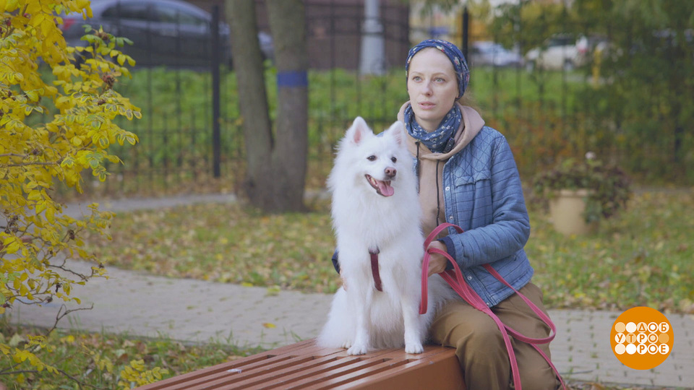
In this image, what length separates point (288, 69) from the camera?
32.4ft

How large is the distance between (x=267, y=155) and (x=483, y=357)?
752cm

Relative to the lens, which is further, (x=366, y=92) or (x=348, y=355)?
(x=366, y=92)

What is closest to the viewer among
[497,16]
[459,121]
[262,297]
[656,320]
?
[459,121]

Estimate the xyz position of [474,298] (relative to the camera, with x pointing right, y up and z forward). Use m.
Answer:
(0.60, -0.49, 3.33)

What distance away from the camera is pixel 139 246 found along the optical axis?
848cm

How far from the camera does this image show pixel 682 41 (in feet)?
38.1

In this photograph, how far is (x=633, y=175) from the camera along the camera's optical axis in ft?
44.4

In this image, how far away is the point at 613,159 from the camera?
1382 cm

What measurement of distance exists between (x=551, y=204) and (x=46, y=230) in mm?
7279

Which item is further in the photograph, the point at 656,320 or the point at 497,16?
the point at 497,16

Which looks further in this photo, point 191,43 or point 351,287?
point 191,43

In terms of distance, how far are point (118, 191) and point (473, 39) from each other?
271 inches

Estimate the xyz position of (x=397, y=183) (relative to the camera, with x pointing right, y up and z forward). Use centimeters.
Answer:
(22, 5, 308)

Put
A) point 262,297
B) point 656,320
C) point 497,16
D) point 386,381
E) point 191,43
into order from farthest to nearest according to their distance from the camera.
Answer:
point 191,43 > point 497,16 > point 262,297 > point 656,320 > point 386,381

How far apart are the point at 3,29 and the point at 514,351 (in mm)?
2903

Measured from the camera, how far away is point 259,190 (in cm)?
1046

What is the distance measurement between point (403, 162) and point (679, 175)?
38.5 ft

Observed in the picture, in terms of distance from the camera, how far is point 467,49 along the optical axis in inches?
424

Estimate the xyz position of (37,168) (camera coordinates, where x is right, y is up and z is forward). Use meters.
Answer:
(-1.55, 0.13, 3.53)

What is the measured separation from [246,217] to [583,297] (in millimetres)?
5334

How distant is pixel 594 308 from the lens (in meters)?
6.16

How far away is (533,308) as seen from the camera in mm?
3381
